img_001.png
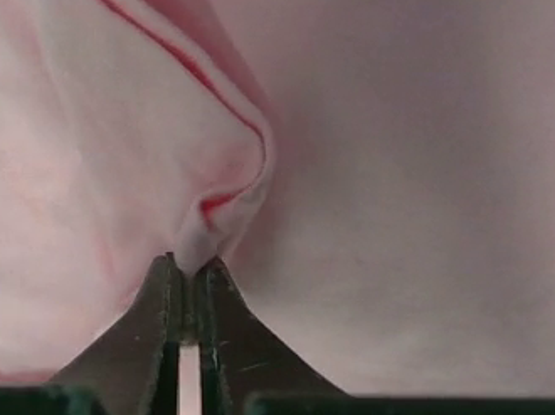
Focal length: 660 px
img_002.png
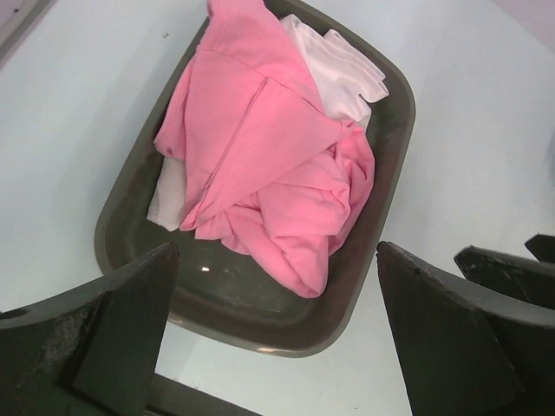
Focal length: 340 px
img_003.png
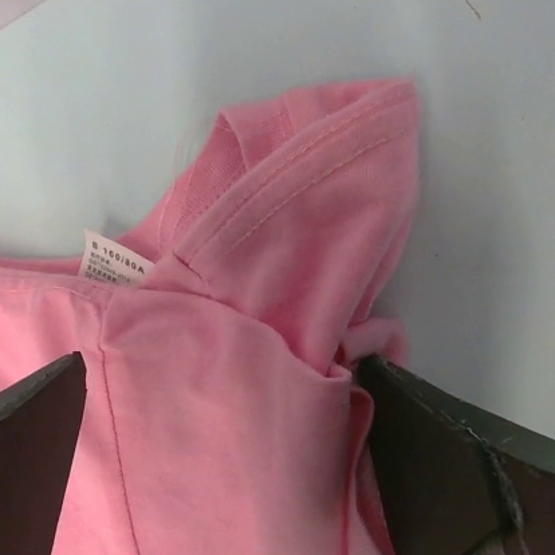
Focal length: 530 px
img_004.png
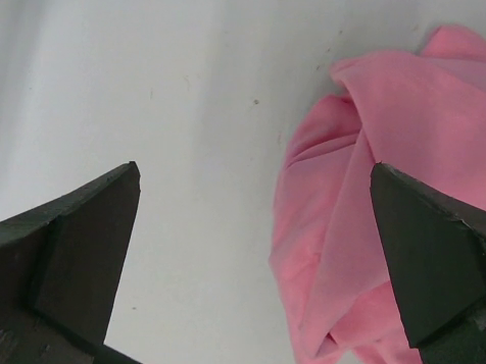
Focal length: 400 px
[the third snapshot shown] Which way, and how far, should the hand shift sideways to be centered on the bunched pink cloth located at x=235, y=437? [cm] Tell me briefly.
About 0.4 centimetres right, I think.
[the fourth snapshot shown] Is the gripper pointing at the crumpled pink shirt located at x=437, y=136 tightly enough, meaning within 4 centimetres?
no
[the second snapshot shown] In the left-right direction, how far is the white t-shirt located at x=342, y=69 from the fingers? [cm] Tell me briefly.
Close to 7.9 centimetres right.
